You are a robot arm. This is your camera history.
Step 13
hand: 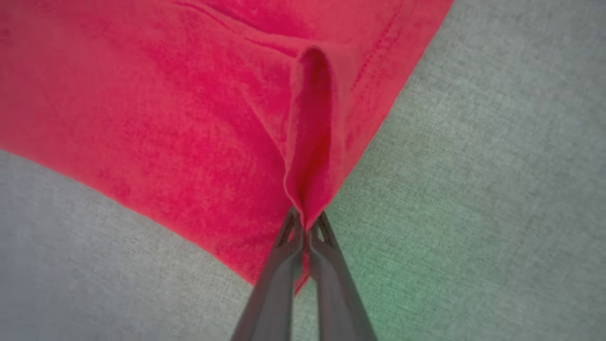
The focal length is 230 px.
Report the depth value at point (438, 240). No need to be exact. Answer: 102 mm
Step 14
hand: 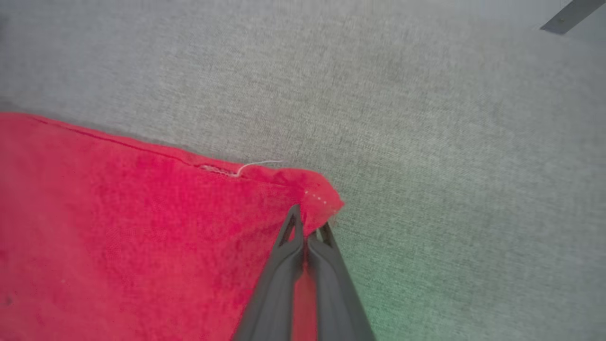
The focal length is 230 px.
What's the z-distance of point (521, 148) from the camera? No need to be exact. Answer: 120 mm
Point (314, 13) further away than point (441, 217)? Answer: yes
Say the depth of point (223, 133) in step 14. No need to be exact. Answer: 132 mm
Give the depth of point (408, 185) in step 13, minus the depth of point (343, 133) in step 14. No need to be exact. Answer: -27 mm
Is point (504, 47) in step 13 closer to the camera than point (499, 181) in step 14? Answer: yes
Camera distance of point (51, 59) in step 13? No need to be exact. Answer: 107 mm
